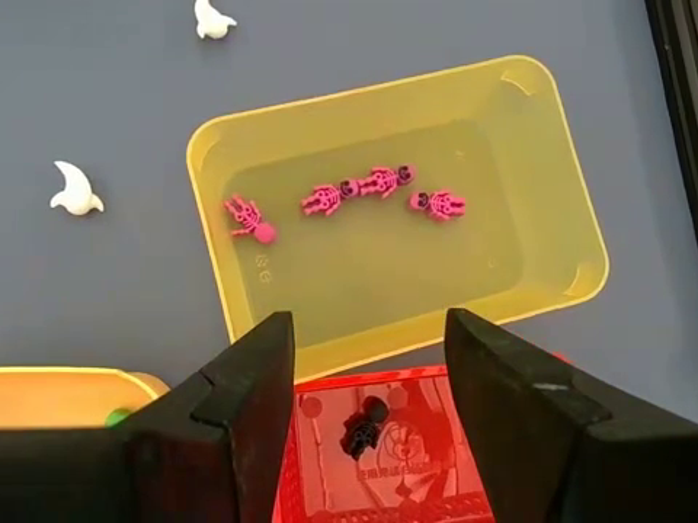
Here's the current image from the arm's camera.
pixel (32, 378) camera range = 0.249 meters
d(pixel (560, 54), pixel (354, 359)) = 0.246 meters
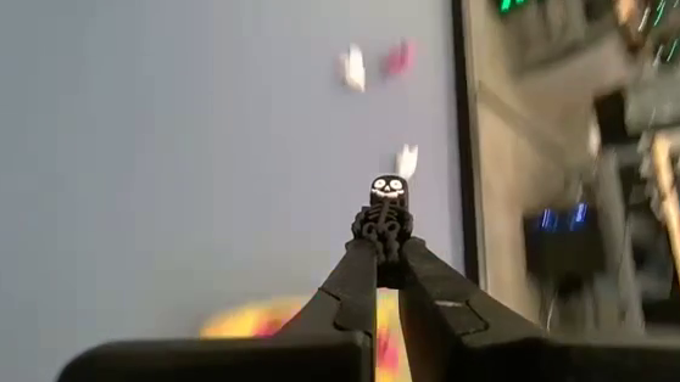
pixel (636, 178) camera range = 2.526 meters
d(pixel (636, 178), pixel (369, 329)) = 3.133 meters
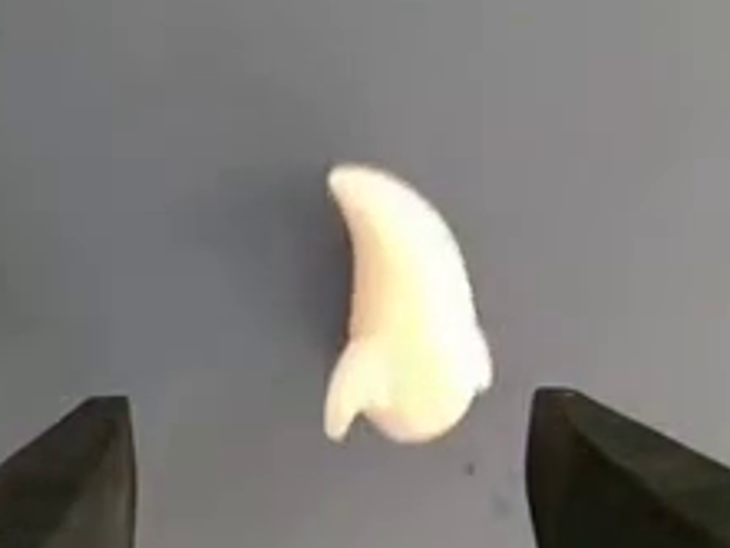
pixel (150, 262) camera range = 0.115 meters
d(pixel (216, 84), pixel (150, 262)) = 0.021 meters
